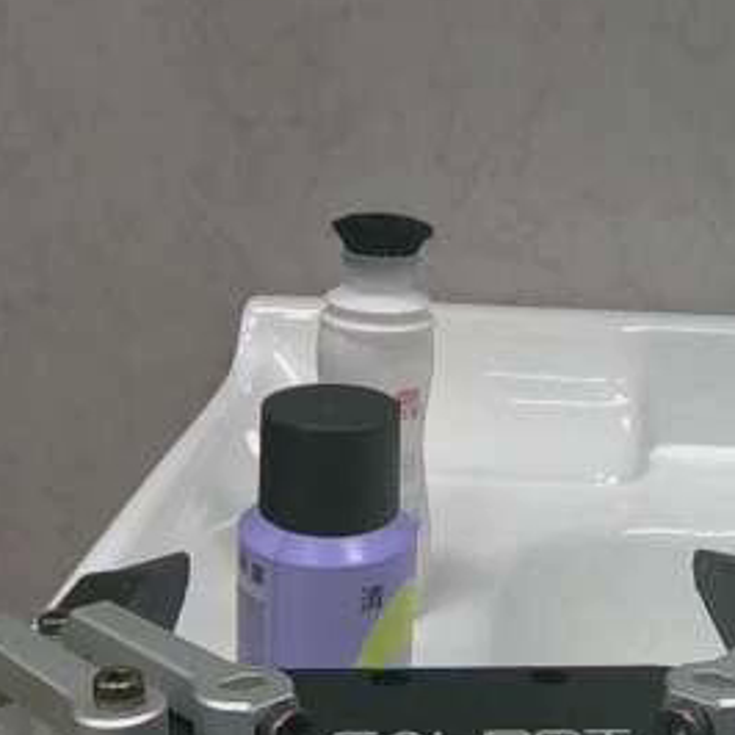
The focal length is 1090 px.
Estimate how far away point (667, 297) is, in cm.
59.5
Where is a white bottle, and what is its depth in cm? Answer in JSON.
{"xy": [374, 330], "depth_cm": 36.0}
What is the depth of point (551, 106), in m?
0.573
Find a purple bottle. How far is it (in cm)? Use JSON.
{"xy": [324, 542], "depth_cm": 24.5}
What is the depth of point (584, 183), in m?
0.583
